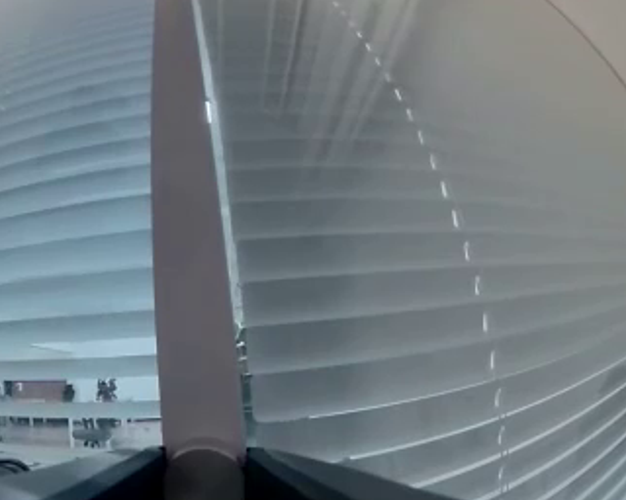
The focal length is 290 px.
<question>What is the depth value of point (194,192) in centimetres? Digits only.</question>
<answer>11.2</answer>
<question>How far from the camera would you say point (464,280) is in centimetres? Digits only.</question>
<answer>19.6</answer>
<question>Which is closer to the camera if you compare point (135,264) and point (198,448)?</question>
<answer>point (198,448)</answer>
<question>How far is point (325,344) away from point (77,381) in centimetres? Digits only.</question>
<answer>13.7</answer>
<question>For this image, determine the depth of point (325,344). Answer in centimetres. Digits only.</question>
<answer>15.3</answer>
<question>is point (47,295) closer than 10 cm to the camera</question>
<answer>no</answer>
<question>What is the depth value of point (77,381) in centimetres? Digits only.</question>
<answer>11.1</answer>
